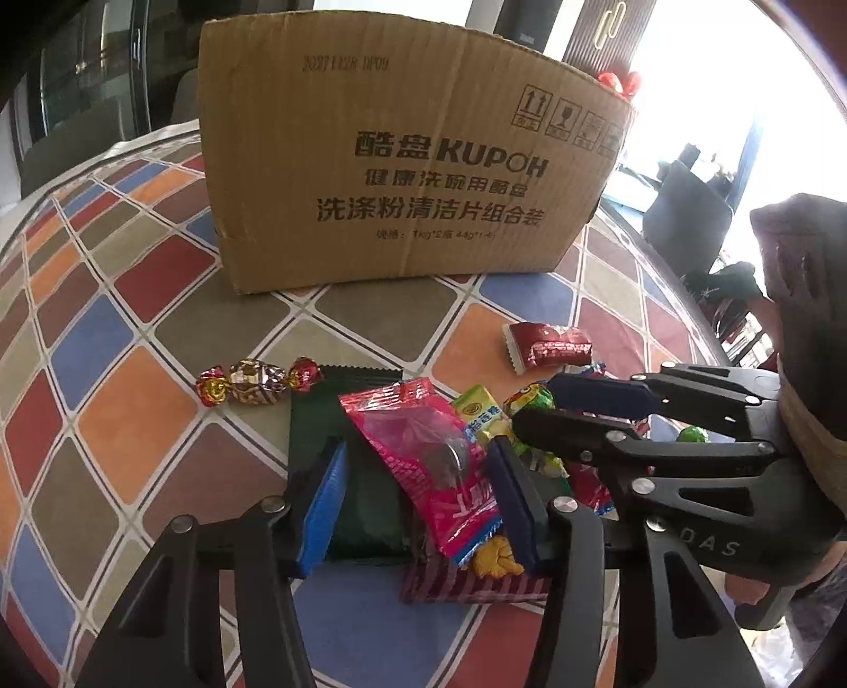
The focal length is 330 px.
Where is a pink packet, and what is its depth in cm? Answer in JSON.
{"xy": [433, 454], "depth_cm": 11.2}
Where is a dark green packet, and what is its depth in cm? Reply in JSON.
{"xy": [371, 526], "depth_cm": 11.1}
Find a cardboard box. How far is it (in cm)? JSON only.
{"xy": [366, 144], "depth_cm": 11.4}
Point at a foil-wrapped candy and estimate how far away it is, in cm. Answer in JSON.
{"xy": [251, 380], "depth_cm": 12.6}
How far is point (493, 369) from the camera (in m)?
0.178
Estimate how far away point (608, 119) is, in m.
0.118
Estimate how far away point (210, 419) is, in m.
0.129
